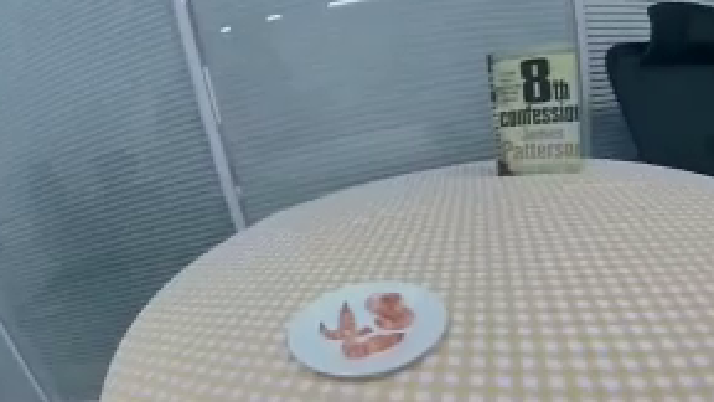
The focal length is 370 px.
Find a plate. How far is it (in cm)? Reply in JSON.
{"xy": [368, 326], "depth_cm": 35.2}
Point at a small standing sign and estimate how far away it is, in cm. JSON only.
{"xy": [536, 117], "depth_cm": 67.1}
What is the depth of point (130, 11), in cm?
85.1
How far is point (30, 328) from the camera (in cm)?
119.1
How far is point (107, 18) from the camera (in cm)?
85.2
